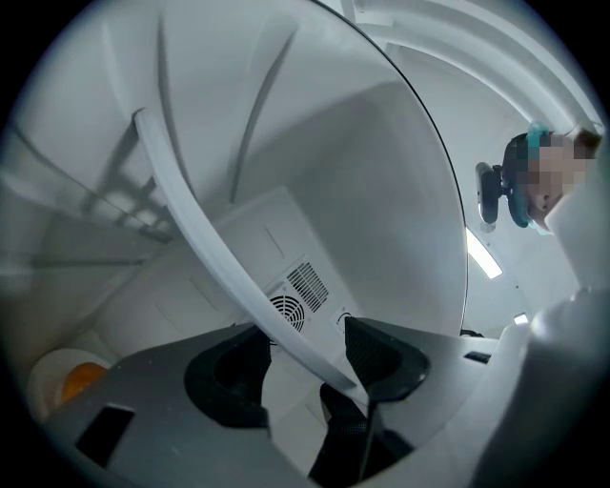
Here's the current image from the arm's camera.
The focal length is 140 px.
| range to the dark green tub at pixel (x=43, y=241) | dark green tub not visible |
| lens-to-spot at (x=294, y=264) distance | 23 centimeters |
| range the round fan grille at pixel (x=285, y=310) to the spot at (x=325, y=349) | 14 centimeters |
| depth of the spot at (x=294, y=277) | 23 centimeters |
